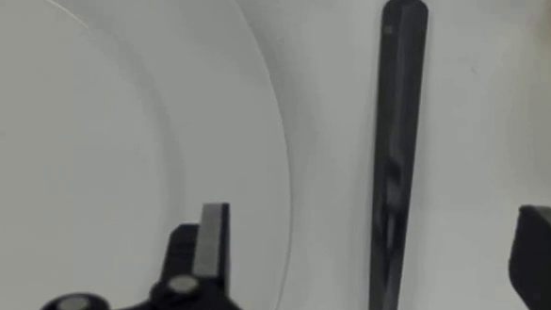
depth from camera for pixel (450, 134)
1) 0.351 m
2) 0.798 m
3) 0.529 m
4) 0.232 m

4) 0.232 m

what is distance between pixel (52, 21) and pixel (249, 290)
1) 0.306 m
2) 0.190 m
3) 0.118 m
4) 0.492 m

3) 0.118 m

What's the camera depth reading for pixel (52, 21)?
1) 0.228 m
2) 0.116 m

1) 0.228 m

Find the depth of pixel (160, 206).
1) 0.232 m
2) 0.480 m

1) 0.232 m

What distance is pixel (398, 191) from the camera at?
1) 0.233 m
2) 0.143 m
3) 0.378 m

1) 0.233 m

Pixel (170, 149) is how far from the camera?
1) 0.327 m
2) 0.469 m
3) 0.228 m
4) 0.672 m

3) 0.228 m

